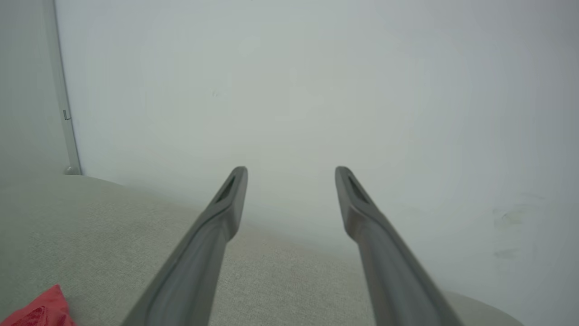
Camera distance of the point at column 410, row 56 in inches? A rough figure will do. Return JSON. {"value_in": 17}
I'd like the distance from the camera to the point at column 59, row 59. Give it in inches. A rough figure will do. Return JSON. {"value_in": 30}
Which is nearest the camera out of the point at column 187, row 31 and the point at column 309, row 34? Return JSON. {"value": "point at column 309, row 34"}
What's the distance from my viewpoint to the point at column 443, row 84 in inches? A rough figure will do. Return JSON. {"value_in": 17}
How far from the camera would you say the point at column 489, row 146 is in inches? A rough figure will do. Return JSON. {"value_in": 17}
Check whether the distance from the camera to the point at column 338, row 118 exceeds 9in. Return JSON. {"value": true}
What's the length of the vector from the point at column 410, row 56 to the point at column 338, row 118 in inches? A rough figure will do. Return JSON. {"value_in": 7}
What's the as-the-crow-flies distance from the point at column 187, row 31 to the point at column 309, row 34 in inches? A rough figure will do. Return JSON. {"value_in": 13}
